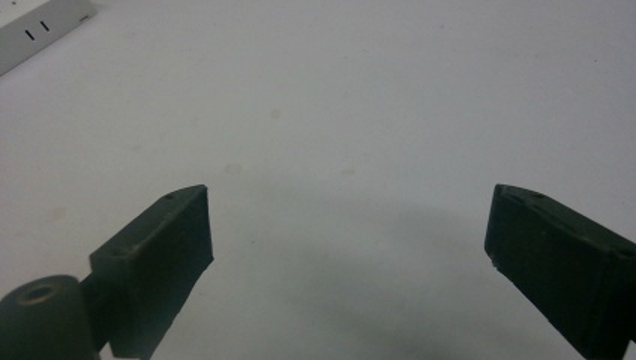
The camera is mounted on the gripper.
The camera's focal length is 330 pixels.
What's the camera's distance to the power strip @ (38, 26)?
About 20.3 centimetres from the camera.

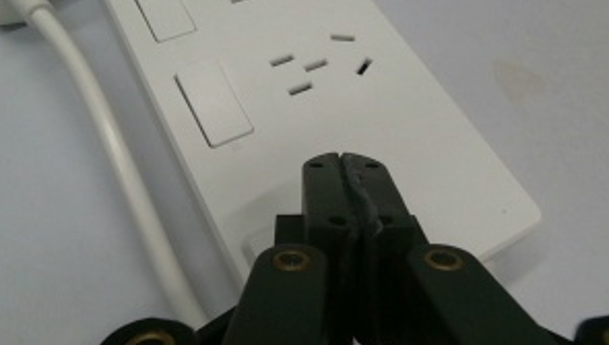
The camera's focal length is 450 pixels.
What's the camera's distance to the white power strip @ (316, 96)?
About 14.0 centimetres from the camera.

